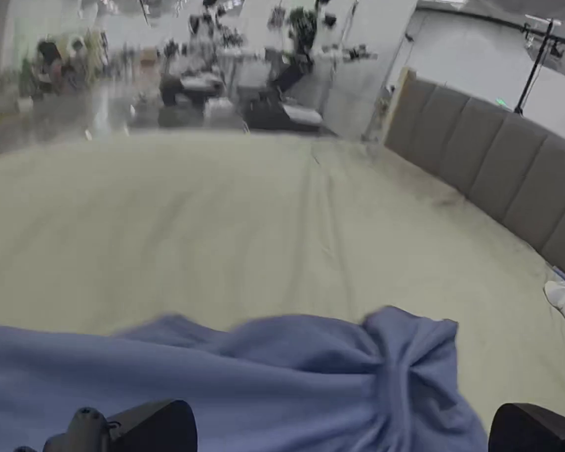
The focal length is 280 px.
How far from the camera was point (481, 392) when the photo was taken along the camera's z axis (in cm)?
22.0

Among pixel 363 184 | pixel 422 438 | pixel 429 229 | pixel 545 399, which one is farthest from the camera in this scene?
pixel 363 184

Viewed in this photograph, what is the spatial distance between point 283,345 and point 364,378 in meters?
0.08

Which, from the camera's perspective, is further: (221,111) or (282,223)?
(221,111)

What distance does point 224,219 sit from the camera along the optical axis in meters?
0.45

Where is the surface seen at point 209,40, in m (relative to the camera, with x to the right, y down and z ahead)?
(-1.035, -2.369, 3.101)

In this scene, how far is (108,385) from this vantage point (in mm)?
159

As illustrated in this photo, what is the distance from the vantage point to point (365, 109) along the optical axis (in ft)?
8.93

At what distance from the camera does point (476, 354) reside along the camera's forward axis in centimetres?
27.0

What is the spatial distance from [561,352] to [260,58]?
4112 mm

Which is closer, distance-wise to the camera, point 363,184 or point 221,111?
point 363,184

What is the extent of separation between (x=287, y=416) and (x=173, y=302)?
0.17 metres

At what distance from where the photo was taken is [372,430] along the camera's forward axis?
0.587 ft

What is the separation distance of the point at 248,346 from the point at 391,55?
288.9 cm

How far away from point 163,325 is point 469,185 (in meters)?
0.98

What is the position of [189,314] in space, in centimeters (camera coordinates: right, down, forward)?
(-10.0, 8.8, 27.7)

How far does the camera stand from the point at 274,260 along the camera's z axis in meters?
0.38

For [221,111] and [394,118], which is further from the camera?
[221,111]

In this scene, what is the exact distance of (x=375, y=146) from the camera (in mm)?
1168

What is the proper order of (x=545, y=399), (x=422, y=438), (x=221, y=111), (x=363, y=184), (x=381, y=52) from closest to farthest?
(x=422, y=438) → (x=545, y=399) → (x=363, y=184) → (x=381, y=52) → (x=221, y=111)

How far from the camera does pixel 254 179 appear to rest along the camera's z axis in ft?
1.98

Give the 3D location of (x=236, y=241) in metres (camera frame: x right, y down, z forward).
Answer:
(-0.066, 0.021, 0.398)

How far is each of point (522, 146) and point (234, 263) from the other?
2.908ft
